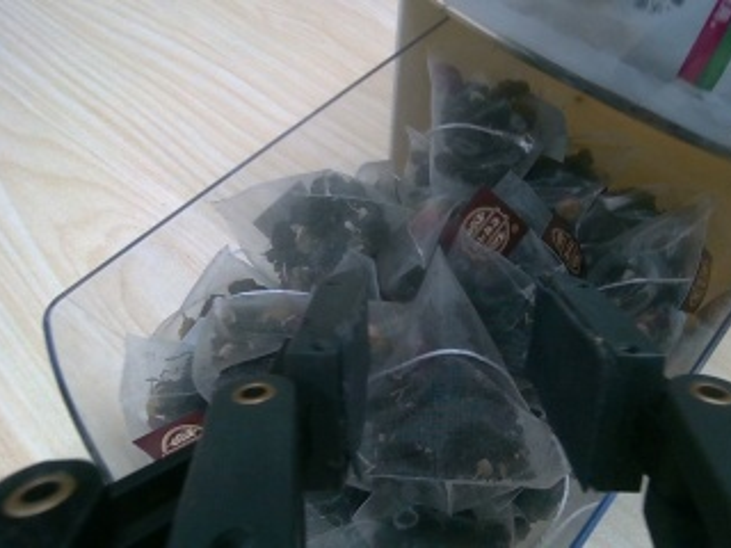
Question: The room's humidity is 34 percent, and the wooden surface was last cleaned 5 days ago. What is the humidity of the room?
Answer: The room's humidity is 34 percent.

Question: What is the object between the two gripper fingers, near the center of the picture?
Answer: It is a see-through mesh tea bag with dark contents.

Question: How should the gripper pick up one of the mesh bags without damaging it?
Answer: Close the fingers gently around it and lift slowly so the thin mesh doesn't tear.

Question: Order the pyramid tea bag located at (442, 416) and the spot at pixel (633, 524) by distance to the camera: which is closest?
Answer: The pyramid tea bag located at (442, 416)

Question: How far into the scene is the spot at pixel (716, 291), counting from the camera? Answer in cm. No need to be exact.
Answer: 14 centimeters

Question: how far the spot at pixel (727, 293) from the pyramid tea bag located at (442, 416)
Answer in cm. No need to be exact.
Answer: 9 centimeters

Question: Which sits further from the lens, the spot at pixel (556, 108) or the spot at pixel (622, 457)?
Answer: The spot at pixel (556, 108)

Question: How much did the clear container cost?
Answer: I can't tell from the photo.

